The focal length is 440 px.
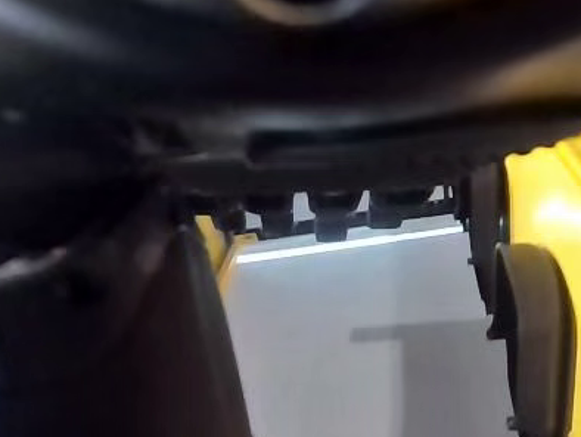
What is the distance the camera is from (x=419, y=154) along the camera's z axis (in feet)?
0.210

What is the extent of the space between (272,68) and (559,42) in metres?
0.033

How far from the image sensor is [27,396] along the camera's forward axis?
43mm

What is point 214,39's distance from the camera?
0.052 metres

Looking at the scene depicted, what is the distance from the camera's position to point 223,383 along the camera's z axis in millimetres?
63

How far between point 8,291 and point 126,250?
1.2 cm

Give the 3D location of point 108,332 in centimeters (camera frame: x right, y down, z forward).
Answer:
(-2.0, 1.2, 4.7)

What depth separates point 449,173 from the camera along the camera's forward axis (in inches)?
2.76

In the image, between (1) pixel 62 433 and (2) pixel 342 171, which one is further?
(2) pixel 342 171

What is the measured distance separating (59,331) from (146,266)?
1.2cm

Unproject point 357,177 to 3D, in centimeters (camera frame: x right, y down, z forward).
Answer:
(1.0, -0.6, 6.8)

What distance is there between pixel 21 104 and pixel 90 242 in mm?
19

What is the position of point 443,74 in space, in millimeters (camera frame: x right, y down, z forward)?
(18, -17, 55)

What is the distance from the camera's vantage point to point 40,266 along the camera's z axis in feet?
0.141

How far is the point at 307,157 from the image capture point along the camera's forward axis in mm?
62

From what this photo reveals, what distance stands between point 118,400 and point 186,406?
10mm

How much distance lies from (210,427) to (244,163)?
37 mm

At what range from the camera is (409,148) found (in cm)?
6.3

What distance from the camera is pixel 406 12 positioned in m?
0.053
